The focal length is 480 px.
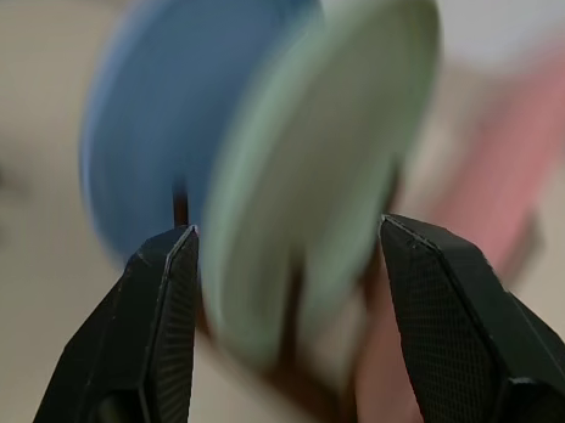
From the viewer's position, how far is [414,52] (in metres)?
0.236

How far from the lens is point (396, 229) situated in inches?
3.86

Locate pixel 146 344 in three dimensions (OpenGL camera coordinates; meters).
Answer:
(-0.018, -0.017, -0.062)

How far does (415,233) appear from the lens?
0.287 feet

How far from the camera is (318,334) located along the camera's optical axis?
0.907 feet

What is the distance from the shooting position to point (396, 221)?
0.100 meters

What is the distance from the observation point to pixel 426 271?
8.0cm

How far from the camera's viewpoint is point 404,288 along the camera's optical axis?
92mm

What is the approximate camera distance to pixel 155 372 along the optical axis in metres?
0.061

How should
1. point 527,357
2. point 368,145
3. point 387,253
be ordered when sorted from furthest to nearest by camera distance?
1. point 368,145
2. point 387,253
3. point 527,357

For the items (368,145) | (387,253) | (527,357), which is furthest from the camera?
(368,145)

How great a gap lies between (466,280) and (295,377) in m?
0.193

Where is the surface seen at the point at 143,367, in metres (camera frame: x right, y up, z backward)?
(-0.017, -0.020, -0.059)

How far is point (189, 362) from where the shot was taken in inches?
3.22

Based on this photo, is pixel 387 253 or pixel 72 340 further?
pixel 387 253

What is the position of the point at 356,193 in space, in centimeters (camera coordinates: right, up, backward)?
(3.9, 0.9, -25.9)

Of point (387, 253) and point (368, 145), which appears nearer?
point (387, 253)

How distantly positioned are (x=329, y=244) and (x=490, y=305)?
0.627 feet

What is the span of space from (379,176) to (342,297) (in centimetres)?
7.7

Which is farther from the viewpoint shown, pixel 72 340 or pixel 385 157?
pixel 385 157
